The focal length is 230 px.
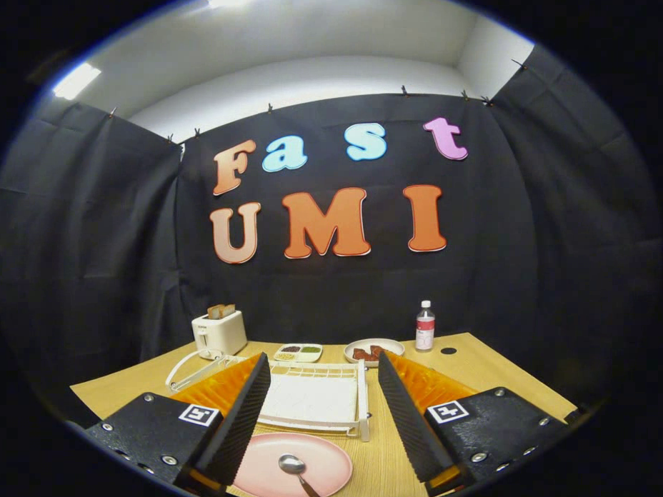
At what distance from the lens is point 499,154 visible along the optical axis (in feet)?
2.59

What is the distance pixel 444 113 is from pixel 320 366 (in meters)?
1.29

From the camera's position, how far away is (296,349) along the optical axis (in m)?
0.68

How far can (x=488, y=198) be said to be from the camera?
781 mm

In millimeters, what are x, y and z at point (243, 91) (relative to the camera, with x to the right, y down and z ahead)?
(-677, -1475, 1366)

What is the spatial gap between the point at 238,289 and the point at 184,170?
0.86m

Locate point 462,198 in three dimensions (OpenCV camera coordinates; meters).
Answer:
(0.516, -0.233, 0.802)

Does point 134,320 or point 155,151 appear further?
point 155,151

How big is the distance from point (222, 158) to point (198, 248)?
54.5 cm

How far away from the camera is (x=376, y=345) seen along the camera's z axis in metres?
0.66

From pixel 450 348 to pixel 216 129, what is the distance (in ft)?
5.40

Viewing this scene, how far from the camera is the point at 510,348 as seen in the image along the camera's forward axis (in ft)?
2.21

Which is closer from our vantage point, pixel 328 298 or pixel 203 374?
pixel 203 374

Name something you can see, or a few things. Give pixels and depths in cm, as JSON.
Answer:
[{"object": "desk", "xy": [486, 365], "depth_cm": 42.9}]

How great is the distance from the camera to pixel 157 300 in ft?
2.78

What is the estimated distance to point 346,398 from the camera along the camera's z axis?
0.39 metres

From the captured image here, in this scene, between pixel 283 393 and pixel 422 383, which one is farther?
pixel 283 393

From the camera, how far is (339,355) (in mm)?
639
